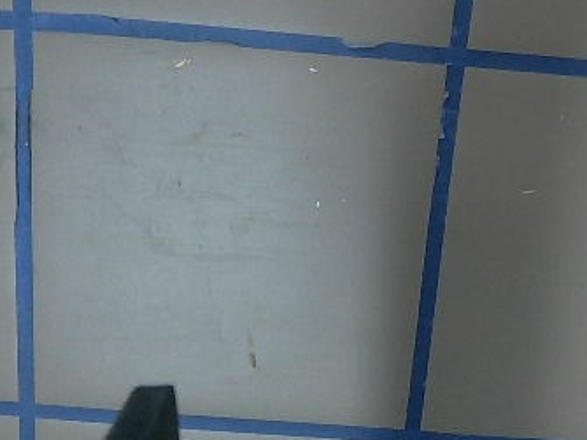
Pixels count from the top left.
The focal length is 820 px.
Give the depth of the spot at (27, 102) relative to the camera. -> 46.7 cm.
Range to the spot at (97, 400)? -> 51.7 cm.
what is distance of the spot at (559, 151) to the camera -> 45.4 cm.
What's the distance from my viewpoint to the spot at (304, 220)? -> 47.5 cm.
how about the spot at (537, 223), is it farther than 30 cm from the camera
Answer yes or no. -> Yes.
Checking: how far is the spot at (51, 207) from my camera right now? -> 48.3 cm.
Tell me the distance from the viewpoint to the spot at (542, 111). -> 44.8 cm.
